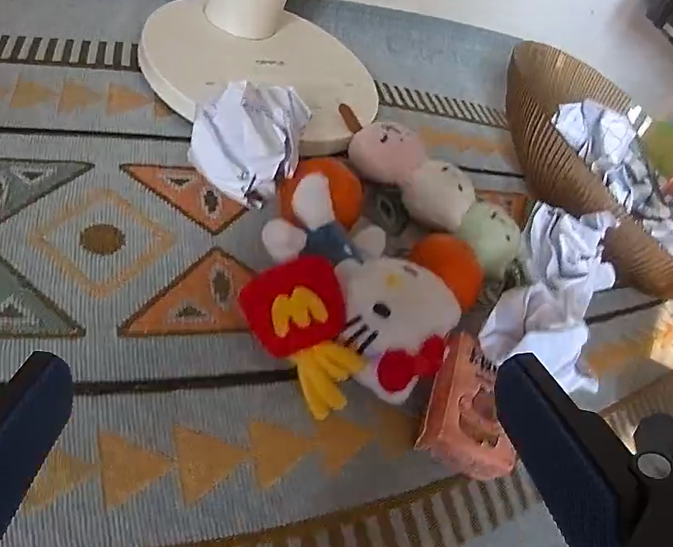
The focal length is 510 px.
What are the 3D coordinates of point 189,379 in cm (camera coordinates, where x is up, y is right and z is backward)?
(-4.0, -5.3, -17.8)

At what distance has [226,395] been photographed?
0.181 metres

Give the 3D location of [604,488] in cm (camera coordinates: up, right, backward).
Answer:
(-3.6, 4.4, -6.9)

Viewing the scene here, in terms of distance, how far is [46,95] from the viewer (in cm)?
22.0

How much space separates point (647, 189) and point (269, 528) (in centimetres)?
35.1

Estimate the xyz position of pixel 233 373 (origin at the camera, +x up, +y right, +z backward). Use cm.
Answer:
(-3.9, -3.8, -18.8)

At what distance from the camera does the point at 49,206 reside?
0.189 meters

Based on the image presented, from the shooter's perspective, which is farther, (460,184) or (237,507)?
(460,184)

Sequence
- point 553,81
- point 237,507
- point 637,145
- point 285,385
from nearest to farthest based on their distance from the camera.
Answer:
point 237,507, point 285,385, point 637,145, point 553,81

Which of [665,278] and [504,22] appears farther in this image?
[504,22]

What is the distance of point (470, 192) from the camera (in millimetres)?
271

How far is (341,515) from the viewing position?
173 mm

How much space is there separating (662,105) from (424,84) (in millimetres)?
535

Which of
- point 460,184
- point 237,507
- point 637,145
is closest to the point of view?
point 237,507

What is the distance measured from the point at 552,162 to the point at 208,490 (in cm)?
26.8

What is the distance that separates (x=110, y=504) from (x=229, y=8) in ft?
0.926

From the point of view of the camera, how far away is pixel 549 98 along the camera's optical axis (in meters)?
0.425

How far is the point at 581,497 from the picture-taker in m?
0.075

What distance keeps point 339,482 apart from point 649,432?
0.398ft

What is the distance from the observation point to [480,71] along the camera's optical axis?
1.506ft

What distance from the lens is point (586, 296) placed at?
0.897 ft

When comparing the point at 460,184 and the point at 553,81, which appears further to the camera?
the point at 553,81

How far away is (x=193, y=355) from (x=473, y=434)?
11.6 centimetres
